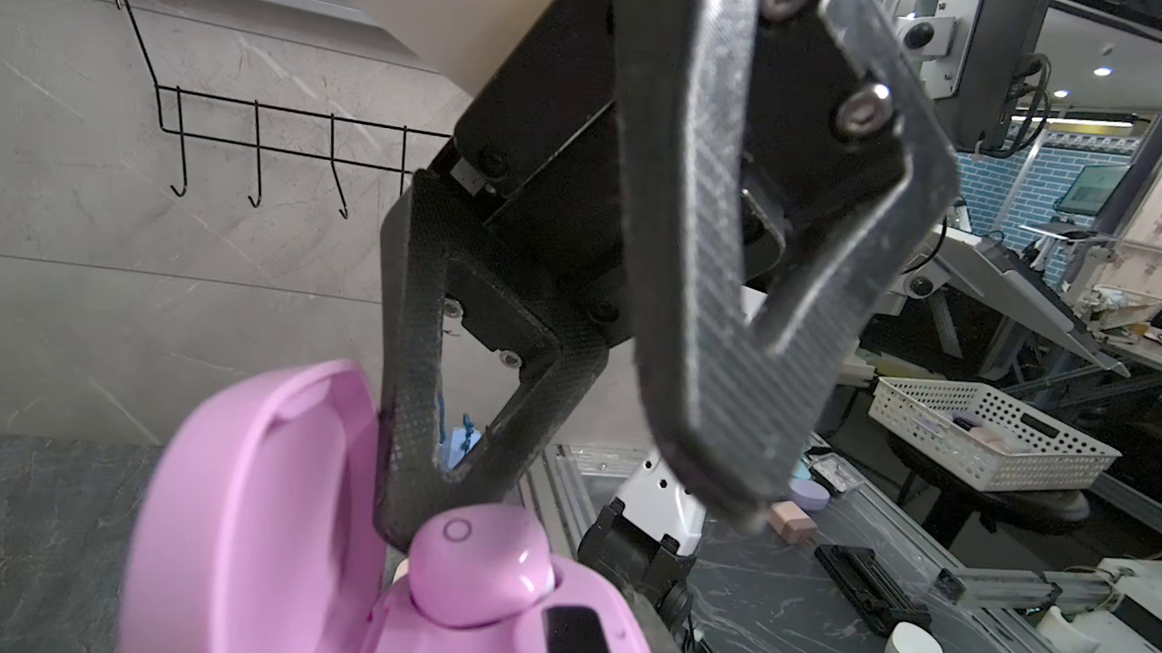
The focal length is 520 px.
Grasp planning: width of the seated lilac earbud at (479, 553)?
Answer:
My estimate is 2.2 centimetres.
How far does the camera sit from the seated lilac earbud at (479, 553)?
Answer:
Looks like 7.9 centimetres.
